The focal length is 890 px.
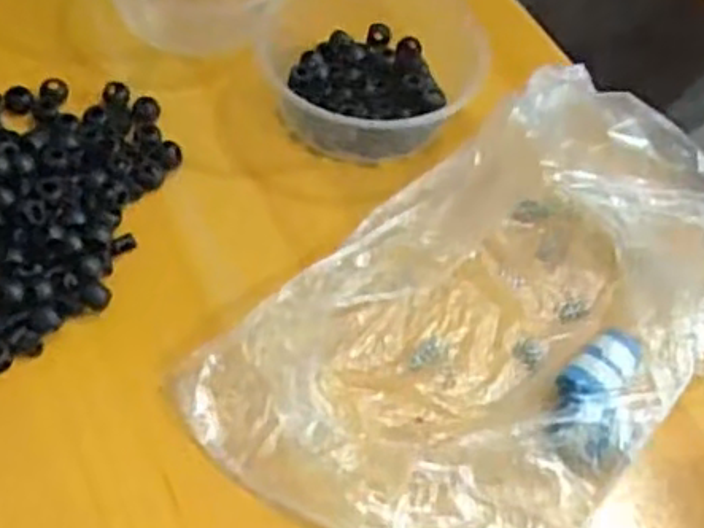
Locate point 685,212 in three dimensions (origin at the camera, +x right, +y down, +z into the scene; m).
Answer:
(0.186, -0.029, 0.500)

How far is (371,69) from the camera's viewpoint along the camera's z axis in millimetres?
588

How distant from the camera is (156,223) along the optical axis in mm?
517

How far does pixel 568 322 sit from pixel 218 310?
19.8 cm

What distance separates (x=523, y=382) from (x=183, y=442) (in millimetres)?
184

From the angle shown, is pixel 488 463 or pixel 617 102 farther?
pixel 617 102

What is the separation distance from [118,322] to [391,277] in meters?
0.156

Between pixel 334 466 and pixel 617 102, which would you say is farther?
pixel 617 102

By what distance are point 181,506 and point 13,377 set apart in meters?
0.115

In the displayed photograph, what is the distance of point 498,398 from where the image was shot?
47.6 centimetres

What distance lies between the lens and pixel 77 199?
20.16 inches

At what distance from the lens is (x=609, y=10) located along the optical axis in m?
1.072

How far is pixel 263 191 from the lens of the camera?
1.784 feet

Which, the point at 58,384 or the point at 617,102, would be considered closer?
the point at 58,384

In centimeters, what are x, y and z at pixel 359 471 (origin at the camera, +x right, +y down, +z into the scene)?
(0.4, 10.1, 43.1)

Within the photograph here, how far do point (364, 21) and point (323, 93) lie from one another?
0.066 m

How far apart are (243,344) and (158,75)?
0.756 feet

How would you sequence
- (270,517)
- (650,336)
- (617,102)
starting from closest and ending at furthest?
(270,517), (650,336), (617,102)

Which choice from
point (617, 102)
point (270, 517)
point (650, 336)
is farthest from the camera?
point (617, 102)

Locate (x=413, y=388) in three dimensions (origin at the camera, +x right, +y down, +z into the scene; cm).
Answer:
(3.3, 6.7, 47.5)

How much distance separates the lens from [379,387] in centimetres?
47.2

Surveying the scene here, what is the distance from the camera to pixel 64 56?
0.600 metres

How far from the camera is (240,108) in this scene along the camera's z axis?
0.586 m
